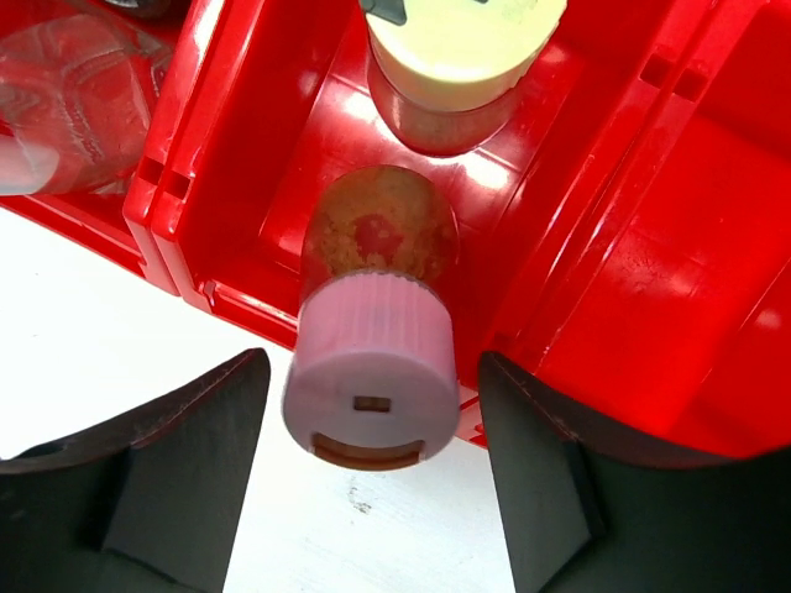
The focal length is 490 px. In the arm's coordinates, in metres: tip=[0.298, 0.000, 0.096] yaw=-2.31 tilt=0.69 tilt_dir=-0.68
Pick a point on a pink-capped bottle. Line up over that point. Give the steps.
Pink-capped bottle: at (371, 370)
Spot straight below the gripper: (373, 359)
Offset right in the image ≈ 0.003 m
Offset up in the image ≈ 0.008 m, after correcting for the viewing angle (in raw pixels, the point is below the landing spot)
Image right, in the arm's axes = (cos(yaw), sin(yaw)) = (cos(-2.31), sin(-2.31)) = (-0.674, -0.739)
Image up, in the arm's axes = (-sin(yaw), cos(yaw)) = (0.739, -0.674)
Move = offset right × image right + offset up × image up = 0.003 × (-0.674, -0.739) + 0.008 × (0.739, -0.674) = (0.004, -0.008) m
Goal = tip + move = (0.298, 0.000) + (0.004, -0.008) = (0.302, -0.008) m
Length of the move = √(0.004² + (-0.008)²) = 0.009 m
Lined up to begin with (within 0.02 m)? 0.009 < 0.02, so yes
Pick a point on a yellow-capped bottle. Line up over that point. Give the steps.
Yellow-capped bottle: at (460, 50)
Spot straight below the gripper: (373, 359)
Offset right in the image ≈ 0.022 m
Offset up in the image ≈ 0.080 m
Image right, in the arm's axes = (cos(yaw), sin(yaw)) = (cos(-2.31), sin(-2.31)) = (-0.674, -0.739)
Image up, in the arm's axes = (-sin(yaw), cos(yaw)) = (0.739, -0.674)
Move = offset right × image right + offset up × image up = 0.022 × (-0.674, -0.739) + 0.080 × (0.739, -0.674) = (0.044, -0.070) m
Goal = tip + move = (0.298, 0.000) + (0.044, -0.070) = (0.342, -0.070) m
Length of the move = √(0.044² + (-0.070)²) = 0.083 m
Lined up to begin with (within 0.02 m)? 0.083 ≥ 0.02, so no
